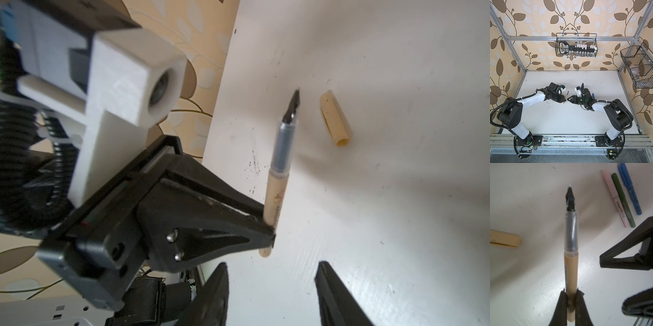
What left-right and up-down translation of the end effector aligns it with the tan pen at pixel (277, 188), leaving depth alone in centimetres? Roughly is fine.
Answer: 0 centimeters right, 3 centimeters up
remaining end effector advance to the tan pen at pixel (277, 188) in centimetres? Roughly is fine.
Answer: Approximately 3 centimeters
